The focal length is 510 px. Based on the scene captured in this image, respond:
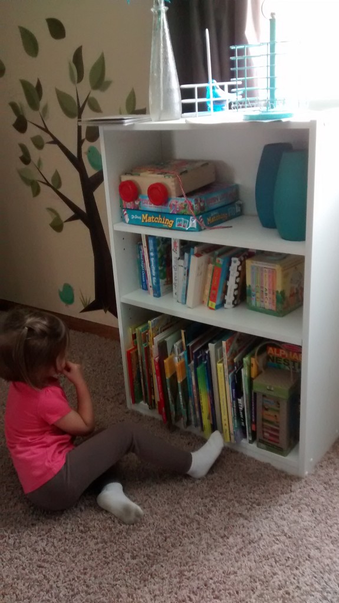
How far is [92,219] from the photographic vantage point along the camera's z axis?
7.24 feet

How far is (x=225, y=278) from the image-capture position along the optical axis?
1513mm

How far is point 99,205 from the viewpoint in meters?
2.16

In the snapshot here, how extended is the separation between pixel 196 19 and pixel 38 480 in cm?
140

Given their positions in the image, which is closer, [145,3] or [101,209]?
[145,3]

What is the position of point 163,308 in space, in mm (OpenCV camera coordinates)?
(-19, 23, 1598)

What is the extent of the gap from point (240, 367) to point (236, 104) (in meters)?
0.75

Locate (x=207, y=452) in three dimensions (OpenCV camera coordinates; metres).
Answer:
(0.11, 0.44, 1.47)

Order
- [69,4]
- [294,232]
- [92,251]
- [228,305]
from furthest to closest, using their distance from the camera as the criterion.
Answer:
[92,251]
[69,4]
[228,305]
[294,232]

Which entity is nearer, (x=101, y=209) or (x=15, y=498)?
(x=15, y=498)

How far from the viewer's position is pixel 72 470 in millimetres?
1323

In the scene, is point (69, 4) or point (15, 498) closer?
point (15, 498)

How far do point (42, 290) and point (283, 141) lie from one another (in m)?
1.55

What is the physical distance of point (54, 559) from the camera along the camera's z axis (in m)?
1.24

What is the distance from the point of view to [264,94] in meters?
1.52

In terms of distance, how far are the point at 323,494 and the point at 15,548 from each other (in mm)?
815

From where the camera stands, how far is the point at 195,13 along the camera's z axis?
1530 mm

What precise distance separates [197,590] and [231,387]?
537mm

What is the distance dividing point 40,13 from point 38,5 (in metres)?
0.03

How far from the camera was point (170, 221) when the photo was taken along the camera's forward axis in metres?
1.50

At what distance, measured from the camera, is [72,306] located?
2.49 metres

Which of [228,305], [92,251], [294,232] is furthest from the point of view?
[92,251]

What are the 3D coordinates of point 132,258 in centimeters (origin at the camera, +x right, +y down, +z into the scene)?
(-12, -15, 171)
